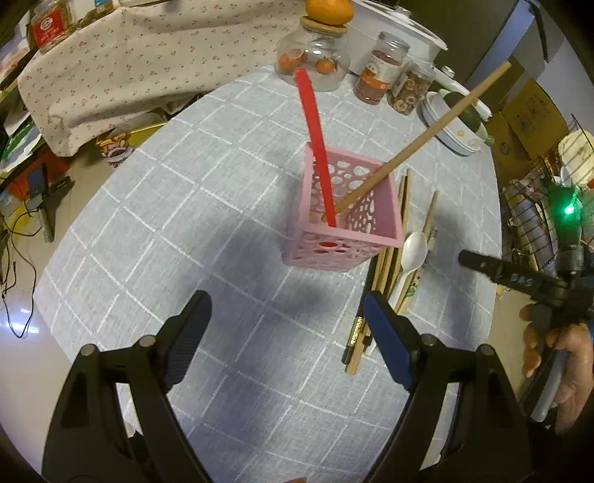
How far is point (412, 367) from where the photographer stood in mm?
61

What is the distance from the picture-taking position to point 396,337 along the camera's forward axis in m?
0.075

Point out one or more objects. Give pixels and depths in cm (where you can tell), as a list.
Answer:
- white cooker (362, 31)
- orange (329, 9)
- pink perforated basket (349, 237): 14.4 cm
- wooden chopstick (426, 137): 12.8 cm
- floral-covered shelf (130, 62)
- glass jar (316, 62)

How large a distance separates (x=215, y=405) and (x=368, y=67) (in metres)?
0.523

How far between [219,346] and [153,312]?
75 millimetres

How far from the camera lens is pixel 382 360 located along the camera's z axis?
0.208 meters

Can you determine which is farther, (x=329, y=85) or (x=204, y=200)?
(x=329, y=85)

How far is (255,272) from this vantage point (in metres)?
0.222

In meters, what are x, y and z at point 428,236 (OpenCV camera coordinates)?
(0.196, 0.003, 0.274)

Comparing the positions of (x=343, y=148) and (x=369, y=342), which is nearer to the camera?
(x=369, y=342)

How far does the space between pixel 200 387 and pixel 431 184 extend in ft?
1.377

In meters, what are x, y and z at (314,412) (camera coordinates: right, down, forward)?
(0.028, 0.180, 0.179)

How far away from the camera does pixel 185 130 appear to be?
0.885 feet

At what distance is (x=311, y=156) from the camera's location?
162mm

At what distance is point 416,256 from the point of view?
0.256m

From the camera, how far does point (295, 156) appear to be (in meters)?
0.281

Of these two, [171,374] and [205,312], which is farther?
[205,312]

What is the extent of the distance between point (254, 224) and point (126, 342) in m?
0.189
